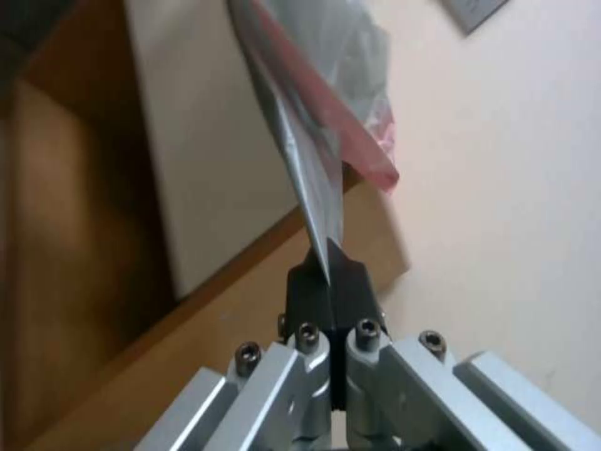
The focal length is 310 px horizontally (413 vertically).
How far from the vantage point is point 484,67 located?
0.49m

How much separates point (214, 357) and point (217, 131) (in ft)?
0.60

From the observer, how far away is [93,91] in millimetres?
491

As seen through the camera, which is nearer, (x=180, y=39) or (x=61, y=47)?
(x=180, y=39)

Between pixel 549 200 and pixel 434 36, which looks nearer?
pixel 549 200

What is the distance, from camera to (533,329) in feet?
1.33

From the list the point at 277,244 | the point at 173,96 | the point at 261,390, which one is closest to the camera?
the point at 261,390

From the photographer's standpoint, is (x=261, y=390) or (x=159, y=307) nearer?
(x=261, y=390)

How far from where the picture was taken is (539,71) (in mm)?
455

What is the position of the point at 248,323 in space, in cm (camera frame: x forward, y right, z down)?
(30.4, -4.9, 7.2)

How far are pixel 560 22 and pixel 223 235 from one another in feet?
1.83

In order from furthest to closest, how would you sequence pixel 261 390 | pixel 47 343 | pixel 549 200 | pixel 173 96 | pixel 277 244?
pixel 549 200 → pixel 47 343 → pixel 173 96 → pixel 277 244 → pixel 261 390

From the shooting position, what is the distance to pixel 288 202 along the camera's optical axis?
21.3cm

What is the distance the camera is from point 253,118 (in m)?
0.24

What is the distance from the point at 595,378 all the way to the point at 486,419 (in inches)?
18.39

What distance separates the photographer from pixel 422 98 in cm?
52.1

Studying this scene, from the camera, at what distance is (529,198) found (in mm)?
432

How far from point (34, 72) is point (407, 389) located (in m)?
0.58

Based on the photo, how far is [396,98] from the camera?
540 mm

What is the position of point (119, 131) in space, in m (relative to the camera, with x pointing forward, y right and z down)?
(0.559, -0.326, -0.132)

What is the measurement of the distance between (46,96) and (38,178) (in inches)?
4.85

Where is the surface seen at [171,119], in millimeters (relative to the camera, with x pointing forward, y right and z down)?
(280, -116, -74)

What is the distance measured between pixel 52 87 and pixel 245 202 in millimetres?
437
